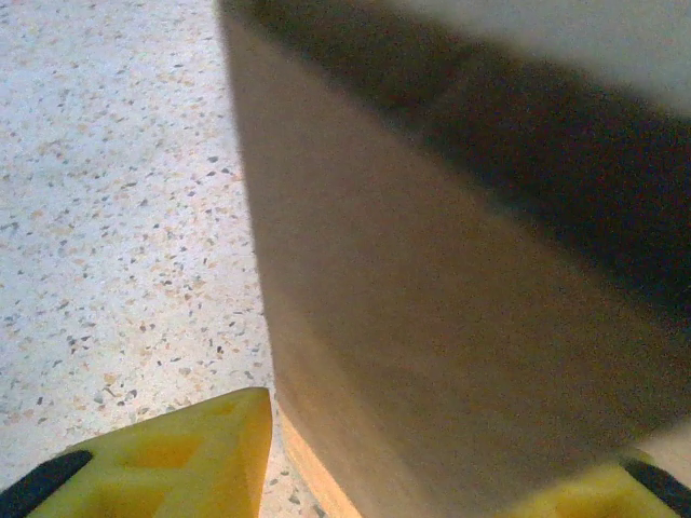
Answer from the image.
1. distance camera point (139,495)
around 59 mm
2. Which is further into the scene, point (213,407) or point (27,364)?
point (27,364)
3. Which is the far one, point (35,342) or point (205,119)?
point (205,119)
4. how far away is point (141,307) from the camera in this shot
around 155 mm
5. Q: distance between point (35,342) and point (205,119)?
around 125 mm
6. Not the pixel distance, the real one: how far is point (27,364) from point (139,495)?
around 109 mm
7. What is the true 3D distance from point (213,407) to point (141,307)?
around 91 mm
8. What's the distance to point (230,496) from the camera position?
around 66 mm
